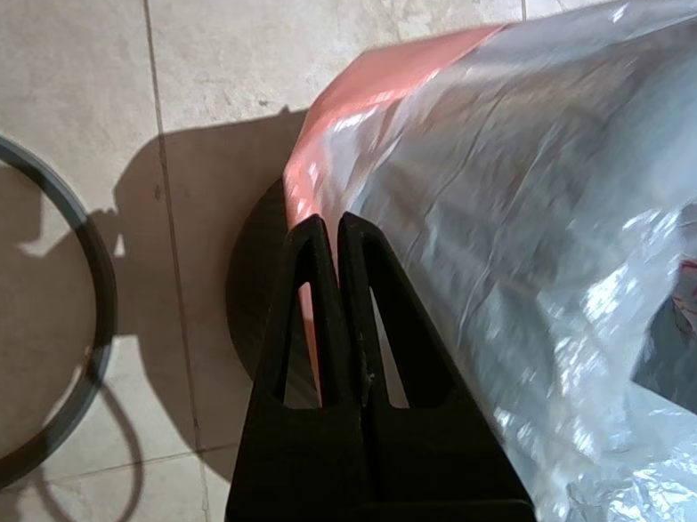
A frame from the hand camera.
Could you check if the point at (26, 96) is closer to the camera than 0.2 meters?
No.

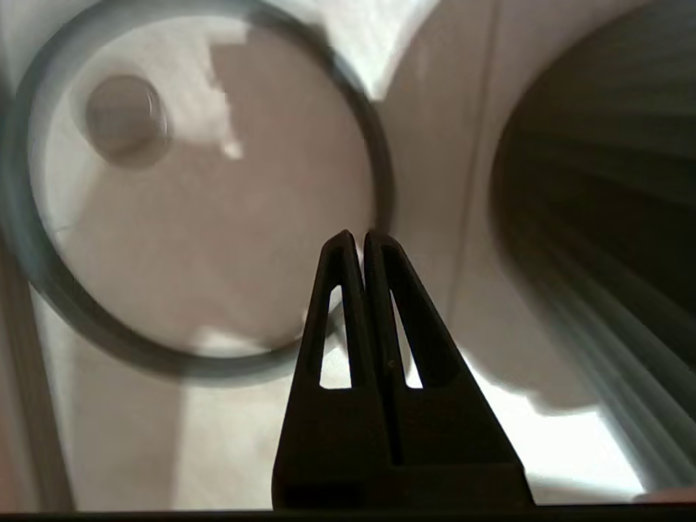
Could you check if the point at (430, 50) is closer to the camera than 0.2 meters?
No.

